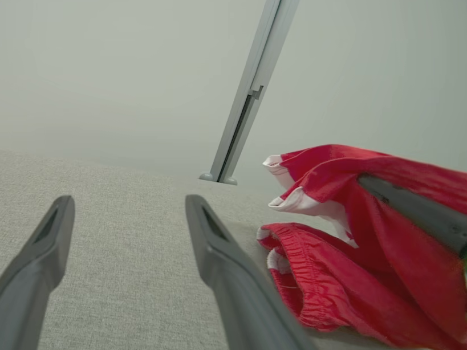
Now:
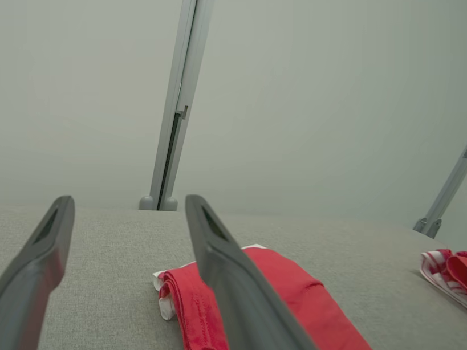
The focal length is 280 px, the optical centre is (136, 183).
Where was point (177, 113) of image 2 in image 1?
[250, 94]
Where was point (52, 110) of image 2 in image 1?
[130, 80]
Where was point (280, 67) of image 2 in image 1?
[369, 53]
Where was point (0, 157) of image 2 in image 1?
[77, 121]
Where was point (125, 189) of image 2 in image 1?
[186, 164]
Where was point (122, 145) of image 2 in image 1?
[190, 120]
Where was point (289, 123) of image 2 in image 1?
[369, 114]
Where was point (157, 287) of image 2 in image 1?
hidden
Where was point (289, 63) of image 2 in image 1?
[379, 49]
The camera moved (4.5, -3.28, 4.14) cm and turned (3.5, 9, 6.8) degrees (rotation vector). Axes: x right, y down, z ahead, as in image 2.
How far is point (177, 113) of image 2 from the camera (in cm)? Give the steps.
In image 1: (250, 94)
Lens distortion: small
Corrected for the turn = (250, 94) rotated by (-3.5, -9, -6.8) degrees = (191, 107)
Shift in x = 191 − 177 = 14 px
Pixels from centre = 191 − 136 = 55 px
Depth = (focal length × move right − pixels from centre × move ahead) / shift = (280 × 4.5 − 55 × 4.14) / 14 = (1260 − 227.7) / 14 = 1032.3 / 14 = 73.7 cm
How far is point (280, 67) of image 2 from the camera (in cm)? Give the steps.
In image 1: (369, 53)
Lens distortion: too large to triangulate
Estimated depth ≈ 70.8 cm
